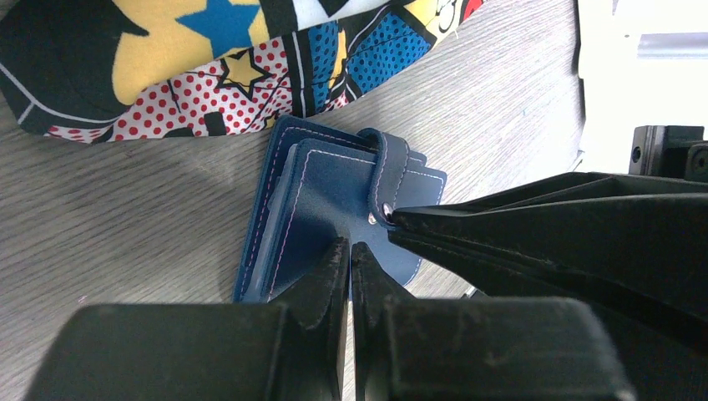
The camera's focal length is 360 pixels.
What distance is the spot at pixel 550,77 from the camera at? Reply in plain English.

Maybe 331mm.

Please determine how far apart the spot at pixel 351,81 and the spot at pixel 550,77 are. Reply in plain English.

Looks like 269mm.

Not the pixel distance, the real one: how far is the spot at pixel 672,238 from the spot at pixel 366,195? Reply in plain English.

It's about 99mm.

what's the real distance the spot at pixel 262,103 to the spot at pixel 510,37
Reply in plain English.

Estimated: 205mm.

